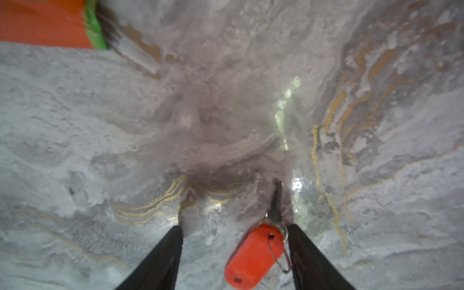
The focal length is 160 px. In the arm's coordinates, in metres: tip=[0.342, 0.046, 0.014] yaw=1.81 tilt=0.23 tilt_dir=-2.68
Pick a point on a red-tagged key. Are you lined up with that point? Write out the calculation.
Red-tagged key: at (253, 253)
Where the gripper would land: (231, 229)
Offset right in the picture ~ 0.013 m
Offset up in the picture ~ -0.010 m
Picture right, in the arm's axes = (cos(yaw), sin(yaw)) = (cos(1.81), sin(1.81)) = (-0.237, 0.972)
Picture up, in the arm's axes = (-sin(yaw), cos(yaw)) = (-0.972, -0.237)
Move = offset right * picture right + offset up * picture up = 0.013 * (-0.237, 0.972) + (-0.010) * (-0.972, -0.237) = (0.007, 0.015) m
Goal = tip + move = (0.342, 0.046) + (0.007, 0.015) = (0.349, 0.061) m
Distance to move = sqrt(0.007**2 + 0.015**2) = 0.017 m
Lined up (within 0.02 m)? 0.017 < 0.02, so yes
